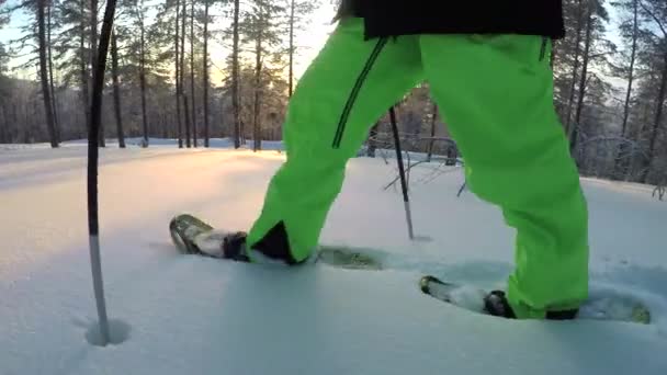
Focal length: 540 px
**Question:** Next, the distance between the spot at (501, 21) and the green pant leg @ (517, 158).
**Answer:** 0.37 m

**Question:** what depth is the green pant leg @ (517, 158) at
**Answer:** 1.48 m

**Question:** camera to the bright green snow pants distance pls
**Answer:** 1.49 m

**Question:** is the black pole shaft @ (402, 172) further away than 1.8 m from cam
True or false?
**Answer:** true

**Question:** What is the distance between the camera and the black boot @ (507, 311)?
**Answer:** 1.64 m

